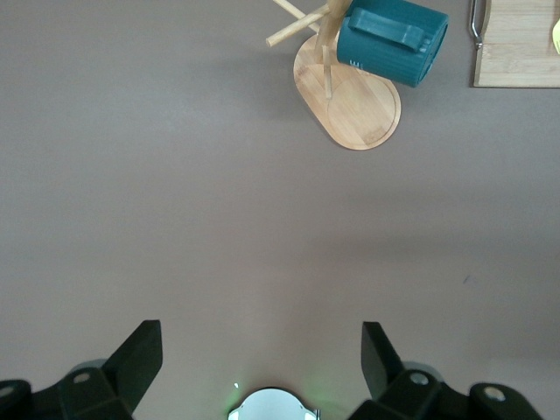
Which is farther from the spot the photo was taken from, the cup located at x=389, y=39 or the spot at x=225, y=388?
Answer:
The spot at x=225, y=388
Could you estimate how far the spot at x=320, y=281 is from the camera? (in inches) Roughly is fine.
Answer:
Approx. 26 inches
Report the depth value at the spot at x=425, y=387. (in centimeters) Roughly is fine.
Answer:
Approx. 10 centimeters
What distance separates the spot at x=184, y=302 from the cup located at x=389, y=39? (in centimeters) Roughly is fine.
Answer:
Approx. 58 centimeters
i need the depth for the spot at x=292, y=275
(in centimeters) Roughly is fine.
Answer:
Approx. 67 centimeters
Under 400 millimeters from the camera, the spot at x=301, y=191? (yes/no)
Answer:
No
